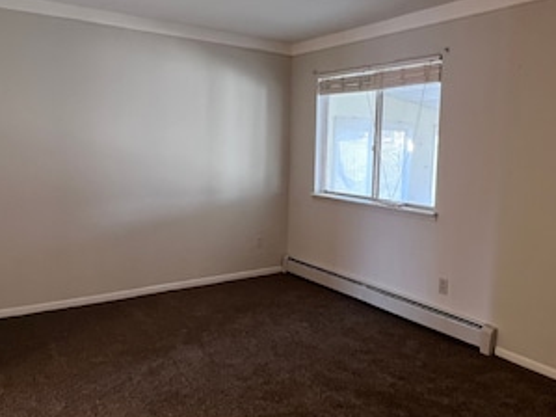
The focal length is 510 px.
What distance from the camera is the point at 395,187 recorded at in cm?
414

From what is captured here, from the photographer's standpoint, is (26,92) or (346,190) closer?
(26,92)

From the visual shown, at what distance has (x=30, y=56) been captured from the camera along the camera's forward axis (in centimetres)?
379

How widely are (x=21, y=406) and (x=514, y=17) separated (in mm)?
3542

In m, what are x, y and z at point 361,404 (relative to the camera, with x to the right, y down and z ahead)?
(0.45, 1.03, 2.68)

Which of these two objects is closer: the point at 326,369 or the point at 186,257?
the point at 326,369

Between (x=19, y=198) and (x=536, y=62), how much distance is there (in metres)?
3.67

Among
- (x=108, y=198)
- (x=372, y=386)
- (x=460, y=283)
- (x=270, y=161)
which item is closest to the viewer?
(x=372, y=386)

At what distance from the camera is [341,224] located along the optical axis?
4632mm

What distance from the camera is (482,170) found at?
132 inches

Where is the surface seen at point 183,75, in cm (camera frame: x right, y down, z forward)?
(-81, -117, 446)

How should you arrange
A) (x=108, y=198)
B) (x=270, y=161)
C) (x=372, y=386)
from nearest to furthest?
(x=372, y=386)
(x=108, y=198)
(x=270, y=161)

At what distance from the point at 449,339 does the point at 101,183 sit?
9.62 ft

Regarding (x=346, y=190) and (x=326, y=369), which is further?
(x=346, y=190)

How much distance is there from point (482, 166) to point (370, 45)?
57.8 inches

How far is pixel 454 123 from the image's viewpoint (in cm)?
352

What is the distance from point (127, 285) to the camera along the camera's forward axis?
14.5ft

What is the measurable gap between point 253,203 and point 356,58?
1706 mm

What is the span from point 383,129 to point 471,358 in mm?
1923

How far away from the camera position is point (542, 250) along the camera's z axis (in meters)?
3.01

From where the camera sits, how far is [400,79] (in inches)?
154

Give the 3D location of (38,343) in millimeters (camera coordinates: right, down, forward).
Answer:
(-1559, 876, 3449)

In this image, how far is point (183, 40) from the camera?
14.5 feet
